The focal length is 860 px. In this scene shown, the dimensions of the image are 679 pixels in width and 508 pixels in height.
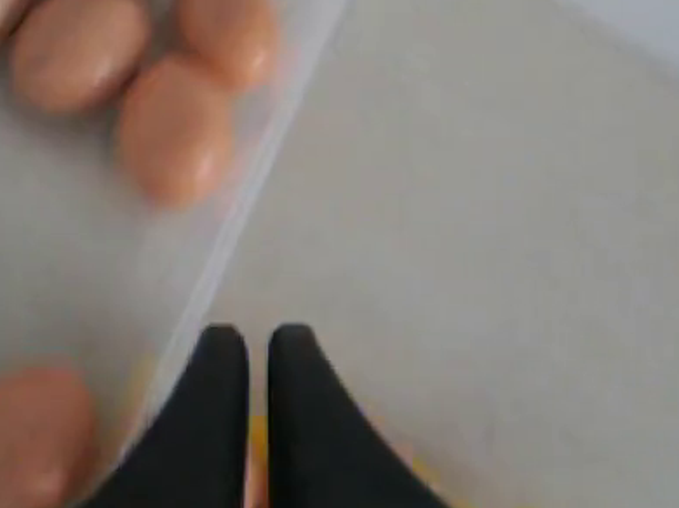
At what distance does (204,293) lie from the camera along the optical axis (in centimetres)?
33.0

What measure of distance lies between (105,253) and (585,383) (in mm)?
215

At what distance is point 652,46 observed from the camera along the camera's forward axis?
1.420 ft

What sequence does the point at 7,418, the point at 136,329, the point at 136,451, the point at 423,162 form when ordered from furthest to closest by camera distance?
the point at 423,162, the point at 136,329, the point at 7,418, the point at 136,451

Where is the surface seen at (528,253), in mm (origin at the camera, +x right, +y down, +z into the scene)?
(84, -1, 395)

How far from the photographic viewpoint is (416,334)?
0.364m

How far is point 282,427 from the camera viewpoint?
10.3 cm

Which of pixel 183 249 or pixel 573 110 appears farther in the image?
pixel 573 110

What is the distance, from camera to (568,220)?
408 millimetres

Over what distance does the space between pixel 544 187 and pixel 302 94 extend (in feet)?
0.404

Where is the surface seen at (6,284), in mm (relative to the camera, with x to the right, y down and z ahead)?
(-119, 11, 302)

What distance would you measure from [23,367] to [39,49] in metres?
0.108

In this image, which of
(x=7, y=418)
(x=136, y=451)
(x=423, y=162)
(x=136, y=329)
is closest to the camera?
(x=136, y=451)

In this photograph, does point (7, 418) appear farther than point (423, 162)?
No

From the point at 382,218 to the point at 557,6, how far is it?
15.5 cm

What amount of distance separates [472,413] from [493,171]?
0.108 meters

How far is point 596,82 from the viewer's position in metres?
0.434

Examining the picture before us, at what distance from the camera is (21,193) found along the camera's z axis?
1.017 feet

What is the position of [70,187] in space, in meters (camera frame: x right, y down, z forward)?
(-0.102, -0.025, 0.317)

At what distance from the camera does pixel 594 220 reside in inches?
16.30

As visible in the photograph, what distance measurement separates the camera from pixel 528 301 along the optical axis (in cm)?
38.9

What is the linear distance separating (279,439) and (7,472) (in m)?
0.176

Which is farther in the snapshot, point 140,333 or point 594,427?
point 594,427
